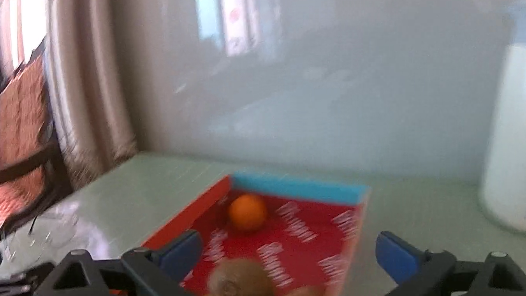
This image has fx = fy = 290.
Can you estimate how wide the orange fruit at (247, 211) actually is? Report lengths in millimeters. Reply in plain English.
Close to 42 millimeters.
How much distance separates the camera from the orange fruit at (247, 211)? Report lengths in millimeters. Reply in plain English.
That's 314 millimeters.
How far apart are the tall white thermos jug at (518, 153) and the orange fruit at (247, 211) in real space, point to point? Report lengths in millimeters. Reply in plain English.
Roughly 306 millimeters.
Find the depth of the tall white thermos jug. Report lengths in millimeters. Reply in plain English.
Its depth is about 241 millimeters.
